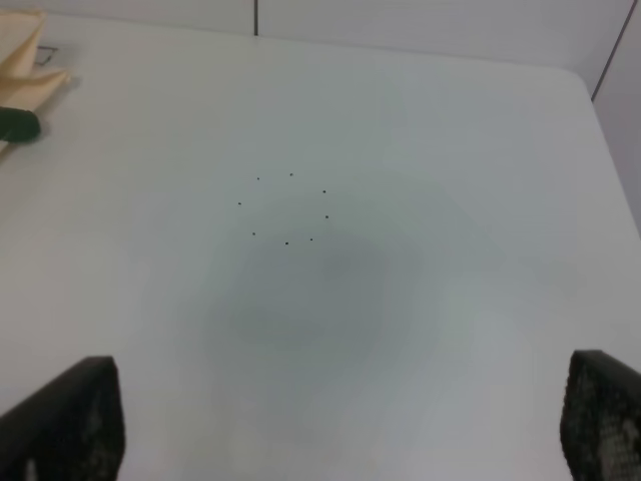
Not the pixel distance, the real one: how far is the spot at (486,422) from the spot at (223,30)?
Somewhere around 20.1 inches.
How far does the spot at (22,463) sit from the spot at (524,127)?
Straight line: 23.5 inches.
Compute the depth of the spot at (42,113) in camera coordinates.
Somewhere near 22.8 inches.
